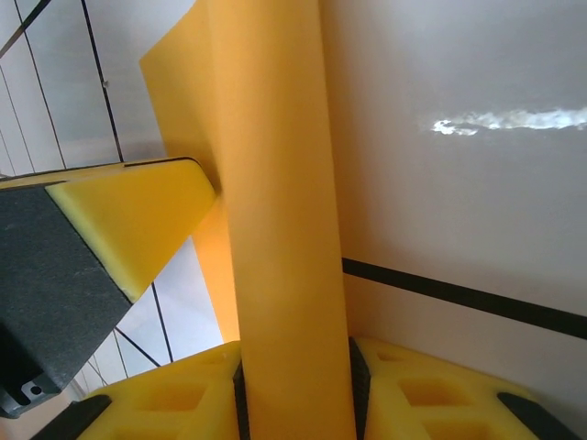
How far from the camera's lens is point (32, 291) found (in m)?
0.089

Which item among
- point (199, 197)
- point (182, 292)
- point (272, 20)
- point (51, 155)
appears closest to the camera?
point (272, 20)

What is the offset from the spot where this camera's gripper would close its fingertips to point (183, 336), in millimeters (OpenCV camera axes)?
(-55, 20, 82)

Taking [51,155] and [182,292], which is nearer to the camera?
[182,292]

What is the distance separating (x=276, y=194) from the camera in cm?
6.4

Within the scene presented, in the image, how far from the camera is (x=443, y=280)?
0.232ft

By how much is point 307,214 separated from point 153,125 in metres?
0.094

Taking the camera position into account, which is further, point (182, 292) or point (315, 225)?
point (182, 292)

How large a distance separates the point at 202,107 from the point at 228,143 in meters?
0.048

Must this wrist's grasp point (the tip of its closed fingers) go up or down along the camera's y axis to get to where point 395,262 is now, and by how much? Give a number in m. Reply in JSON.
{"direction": "up", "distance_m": 0.026}

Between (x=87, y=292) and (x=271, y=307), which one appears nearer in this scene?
(x=271, y=307)

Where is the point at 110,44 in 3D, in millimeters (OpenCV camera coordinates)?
(-71, -70, 140)

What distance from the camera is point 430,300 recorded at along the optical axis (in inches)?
2.91

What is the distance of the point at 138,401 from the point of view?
0.064 m

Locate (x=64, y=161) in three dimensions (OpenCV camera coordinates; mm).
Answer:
(-147, -40, 231)

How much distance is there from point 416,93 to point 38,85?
25.1cm

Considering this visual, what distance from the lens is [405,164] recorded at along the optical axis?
0.069 m

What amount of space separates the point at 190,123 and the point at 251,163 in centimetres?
6.0

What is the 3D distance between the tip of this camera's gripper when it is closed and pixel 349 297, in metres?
0.020

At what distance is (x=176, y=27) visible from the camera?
0.107 m

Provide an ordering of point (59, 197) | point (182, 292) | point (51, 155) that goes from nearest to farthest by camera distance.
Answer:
point (59, 197) → point (182, 292) → point (51, 155)

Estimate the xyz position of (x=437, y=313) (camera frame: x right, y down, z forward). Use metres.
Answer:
(0.029, 0.018, 0.074)

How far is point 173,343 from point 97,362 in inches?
9.16

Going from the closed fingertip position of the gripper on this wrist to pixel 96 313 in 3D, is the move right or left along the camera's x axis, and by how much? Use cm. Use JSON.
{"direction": "left", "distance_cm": 5.3}

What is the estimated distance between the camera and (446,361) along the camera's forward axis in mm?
74

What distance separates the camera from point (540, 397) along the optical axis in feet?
0.210

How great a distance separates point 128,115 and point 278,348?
0.121m
